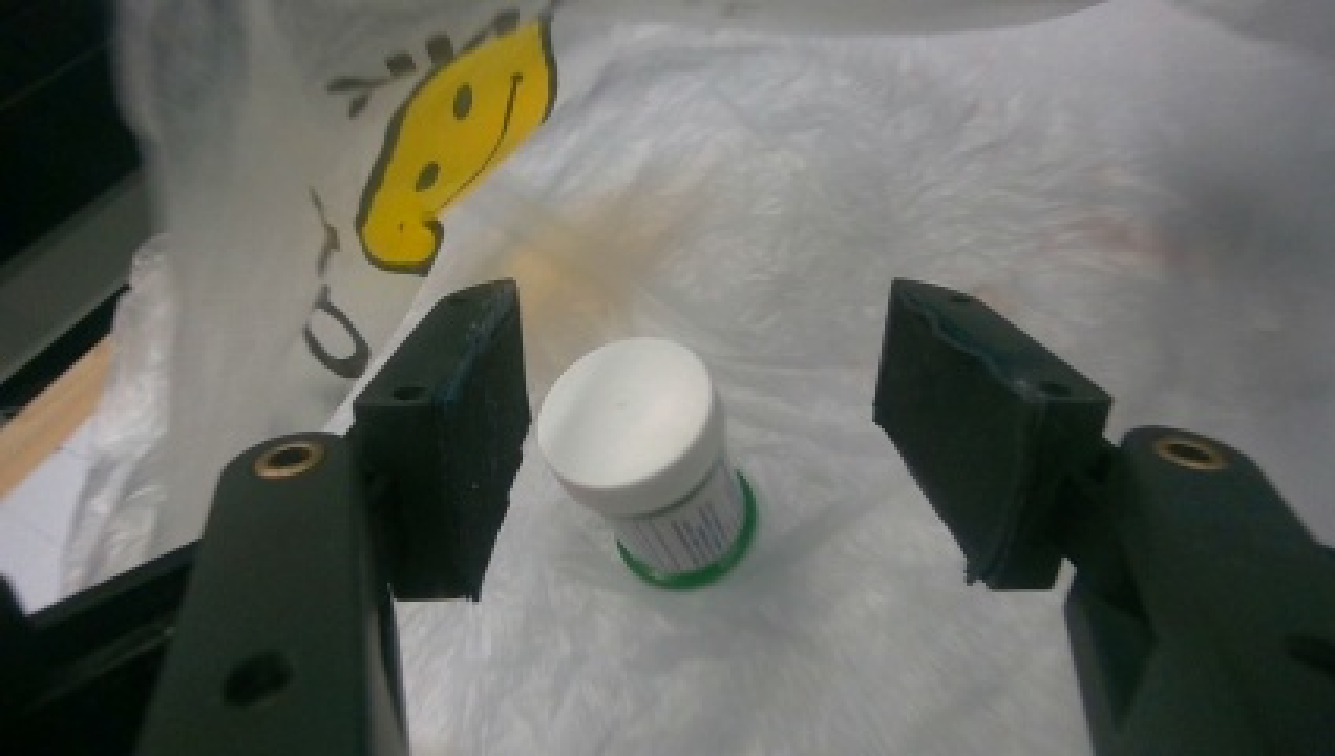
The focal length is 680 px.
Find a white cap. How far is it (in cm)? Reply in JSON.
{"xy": [631, 411], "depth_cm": 14.3}
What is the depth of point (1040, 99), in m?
0.252
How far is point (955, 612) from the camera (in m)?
0.152
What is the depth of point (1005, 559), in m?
0.081
